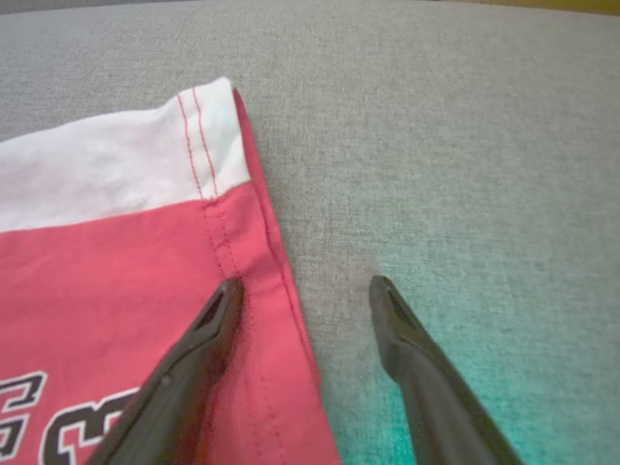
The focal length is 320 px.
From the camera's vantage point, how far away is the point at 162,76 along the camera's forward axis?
15.5cm

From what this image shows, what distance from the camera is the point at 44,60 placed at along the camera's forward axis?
170 millimetres

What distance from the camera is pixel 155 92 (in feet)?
0.489

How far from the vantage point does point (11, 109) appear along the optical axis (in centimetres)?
15.4

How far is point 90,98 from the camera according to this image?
5.99 inches
